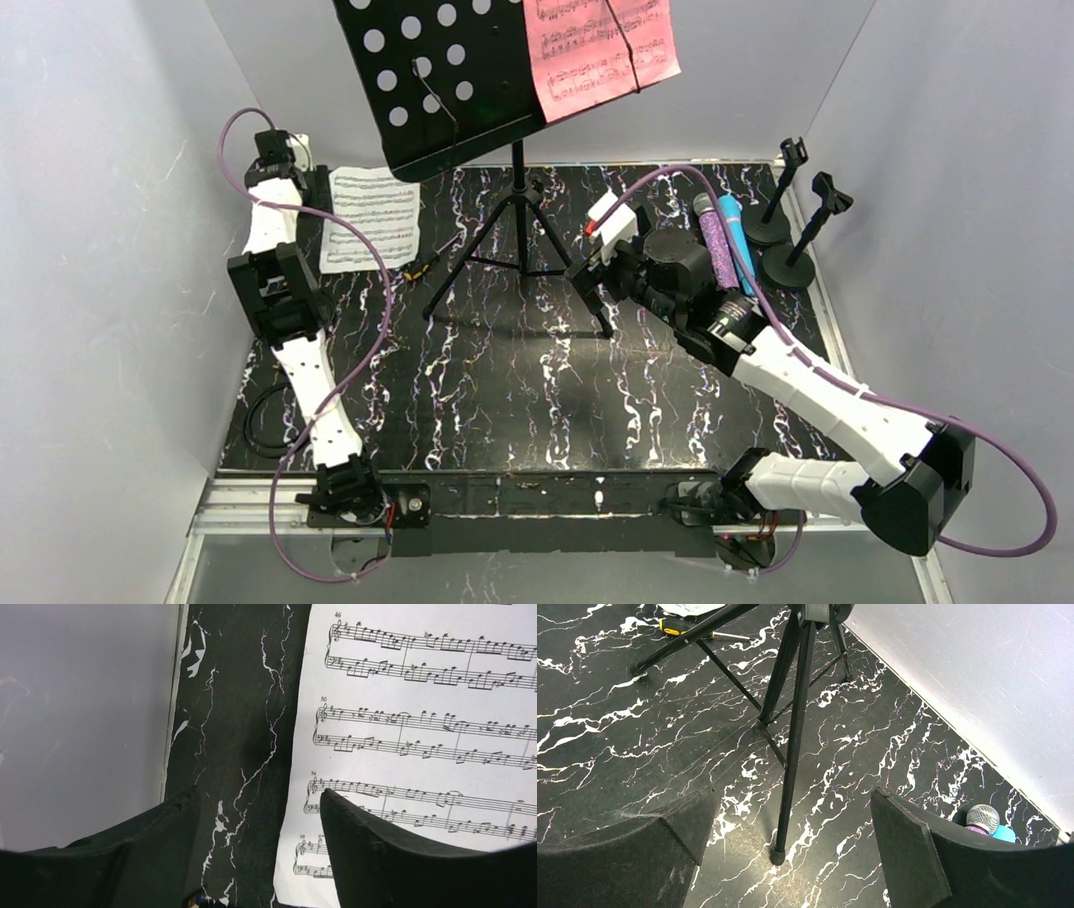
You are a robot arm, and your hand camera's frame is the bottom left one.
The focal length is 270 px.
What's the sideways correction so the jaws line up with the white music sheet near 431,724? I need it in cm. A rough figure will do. right by 12cm
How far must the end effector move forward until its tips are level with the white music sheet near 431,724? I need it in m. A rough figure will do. 0.06m
